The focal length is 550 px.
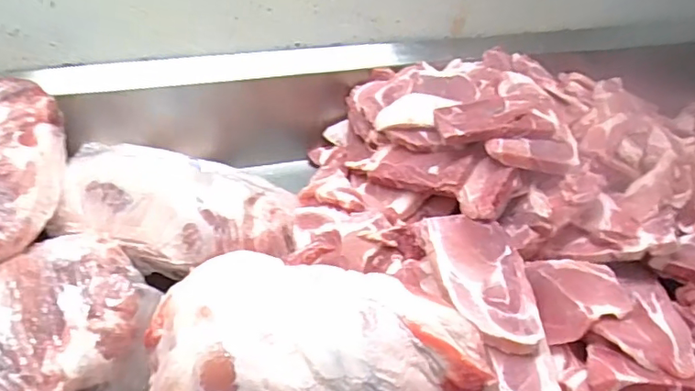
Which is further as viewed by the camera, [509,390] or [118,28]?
[118,28]

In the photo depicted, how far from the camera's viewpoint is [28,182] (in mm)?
655

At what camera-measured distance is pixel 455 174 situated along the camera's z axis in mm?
750

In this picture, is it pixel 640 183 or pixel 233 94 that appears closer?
pixel 640 183

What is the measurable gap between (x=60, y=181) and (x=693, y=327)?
80.2 centimetres

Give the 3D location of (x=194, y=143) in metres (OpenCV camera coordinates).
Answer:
(-0.270, -0.091, 0.967)

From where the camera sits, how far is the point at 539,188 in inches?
29.56

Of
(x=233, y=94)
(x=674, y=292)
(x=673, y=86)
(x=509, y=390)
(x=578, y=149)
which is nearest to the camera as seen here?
(x=509, y=390)

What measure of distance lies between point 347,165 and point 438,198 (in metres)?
0.159

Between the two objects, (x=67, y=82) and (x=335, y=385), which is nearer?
(x=335, y=385)

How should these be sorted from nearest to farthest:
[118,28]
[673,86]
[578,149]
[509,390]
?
[509,390] < [578,149] < [118,28] < [673,86]

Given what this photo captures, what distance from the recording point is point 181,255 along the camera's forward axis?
2.276 feet

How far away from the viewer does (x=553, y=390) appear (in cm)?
58.4

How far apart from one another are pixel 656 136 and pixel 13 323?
2.658 feet

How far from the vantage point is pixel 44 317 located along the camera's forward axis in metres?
0.556

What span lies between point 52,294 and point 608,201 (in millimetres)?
672

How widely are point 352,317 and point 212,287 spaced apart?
153 millimetres

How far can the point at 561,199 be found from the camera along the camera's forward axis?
71.1cm

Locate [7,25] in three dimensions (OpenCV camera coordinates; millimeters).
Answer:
(-487, -244, 785)

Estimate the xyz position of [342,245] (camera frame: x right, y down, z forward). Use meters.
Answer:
(-0.007, 0.068, 0.741)

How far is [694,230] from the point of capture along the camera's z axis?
28.40 inches

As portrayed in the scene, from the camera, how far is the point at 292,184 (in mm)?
1030

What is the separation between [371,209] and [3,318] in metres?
0.463
